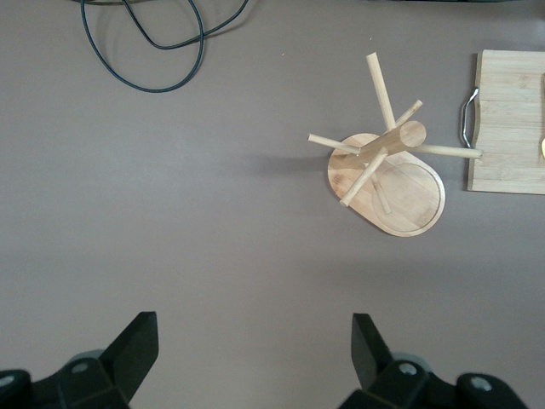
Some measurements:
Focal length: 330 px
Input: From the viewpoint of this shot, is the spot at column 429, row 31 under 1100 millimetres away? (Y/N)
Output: Y
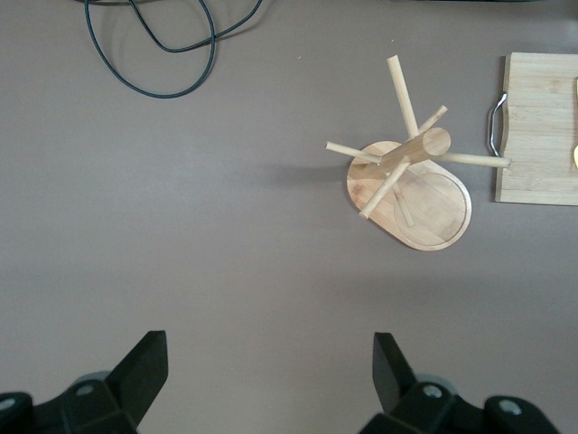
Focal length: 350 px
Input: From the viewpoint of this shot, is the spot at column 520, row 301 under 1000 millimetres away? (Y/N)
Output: Y
